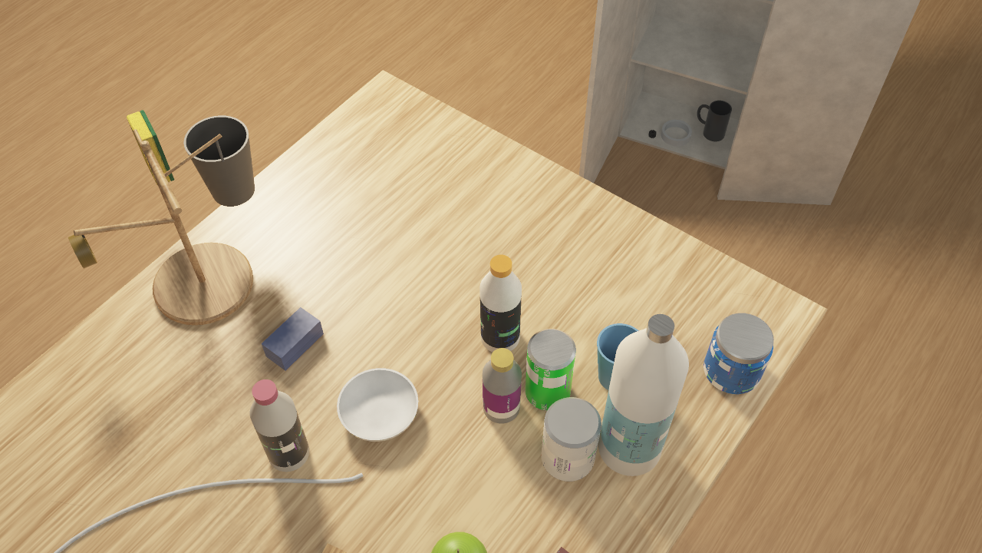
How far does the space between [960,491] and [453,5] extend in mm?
2218

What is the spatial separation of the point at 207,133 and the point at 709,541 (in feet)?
4.89

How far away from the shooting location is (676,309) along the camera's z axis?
147.0cm

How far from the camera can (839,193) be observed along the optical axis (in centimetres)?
285.0

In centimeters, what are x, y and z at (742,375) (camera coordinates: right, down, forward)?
(35.1, 13.8, 133.3)

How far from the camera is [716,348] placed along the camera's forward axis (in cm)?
133.6

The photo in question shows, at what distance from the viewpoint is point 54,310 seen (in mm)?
2608

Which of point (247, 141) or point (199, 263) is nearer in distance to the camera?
point (247, 141)

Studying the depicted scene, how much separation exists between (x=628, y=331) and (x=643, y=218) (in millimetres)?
292

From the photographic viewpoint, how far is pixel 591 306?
4.839 ft

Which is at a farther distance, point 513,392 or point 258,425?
point 513,392

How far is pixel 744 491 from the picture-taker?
2294 millimetres

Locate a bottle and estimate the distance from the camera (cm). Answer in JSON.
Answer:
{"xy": [278, 427], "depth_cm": 121.4}

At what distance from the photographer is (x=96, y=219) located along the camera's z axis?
279.8 cm

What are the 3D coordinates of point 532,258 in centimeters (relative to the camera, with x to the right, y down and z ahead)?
(6.7, -2.9, 153.0)

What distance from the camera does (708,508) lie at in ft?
7.45

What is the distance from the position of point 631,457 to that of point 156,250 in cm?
188.5

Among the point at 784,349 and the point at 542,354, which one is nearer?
the point at 542,354
